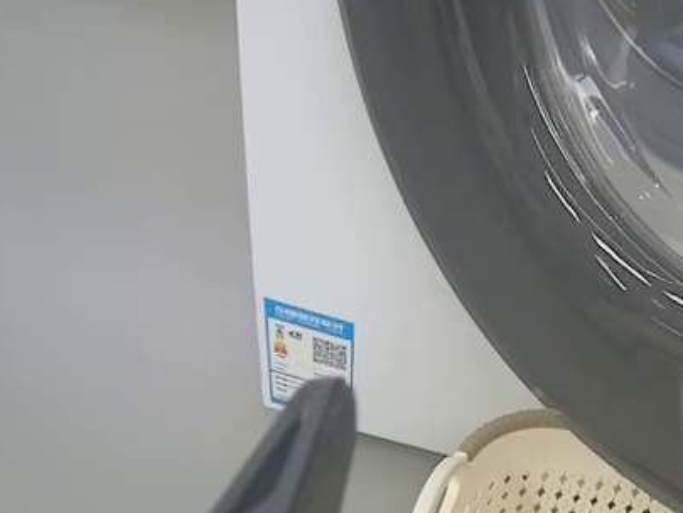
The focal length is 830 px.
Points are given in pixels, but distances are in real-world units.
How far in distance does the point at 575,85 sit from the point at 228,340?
0.403m

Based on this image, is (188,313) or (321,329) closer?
(321,329)

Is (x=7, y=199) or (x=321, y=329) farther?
(x=7, y=199)

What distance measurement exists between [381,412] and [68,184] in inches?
16.53

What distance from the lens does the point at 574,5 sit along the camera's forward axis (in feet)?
1.285

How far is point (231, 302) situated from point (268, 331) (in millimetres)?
156

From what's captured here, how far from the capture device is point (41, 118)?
92.7 cm

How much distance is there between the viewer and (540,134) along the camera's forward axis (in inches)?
15.56

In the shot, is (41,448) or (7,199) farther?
(7,199)

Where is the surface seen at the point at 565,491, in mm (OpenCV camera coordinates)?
(142, 152, 511)

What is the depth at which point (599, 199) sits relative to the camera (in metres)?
0.402

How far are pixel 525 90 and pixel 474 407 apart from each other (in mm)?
251

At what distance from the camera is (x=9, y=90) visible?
0.965 metres

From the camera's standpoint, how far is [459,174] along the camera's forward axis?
41.2 centimetres

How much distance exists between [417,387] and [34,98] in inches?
23.23

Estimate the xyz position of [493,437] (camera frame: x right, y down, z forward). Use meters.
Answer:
(0.089, 0.108, 0.480)

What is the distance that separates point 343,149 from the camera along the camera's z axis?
470mm

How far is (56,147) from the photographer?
0.895 metres

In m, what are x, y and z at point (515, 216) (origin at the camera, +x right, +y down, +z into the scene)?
(0.088, -0.020, 0.412)

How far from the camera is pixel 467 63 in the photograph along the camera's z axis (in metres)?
0.384

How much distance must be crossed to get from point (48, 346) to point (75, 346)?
20 mm
